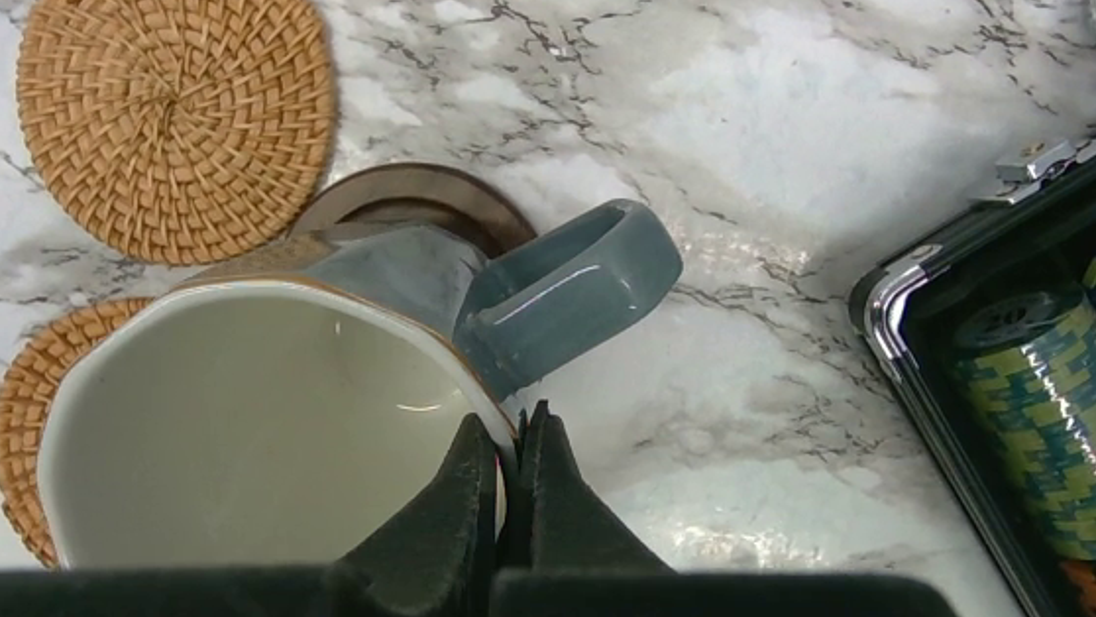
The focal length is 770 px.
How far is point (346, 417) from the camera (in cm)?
19.2
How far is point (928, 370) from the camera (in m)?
0.206
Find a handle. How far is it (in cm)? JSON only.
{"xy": [588, 280], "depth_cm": 12.5}
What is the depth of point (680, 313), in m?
0.241
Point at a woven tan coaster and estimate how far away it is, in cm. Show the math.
Position in the image: (177, 93)
Edges: (18, 95), (334, 95)
Apparent size = 334 - 18 = 316 px
Real size ~ 9.8 cm
Depth = focal length * real size / apparent size = 770 * 9.8 / 316 = 23.9 cm
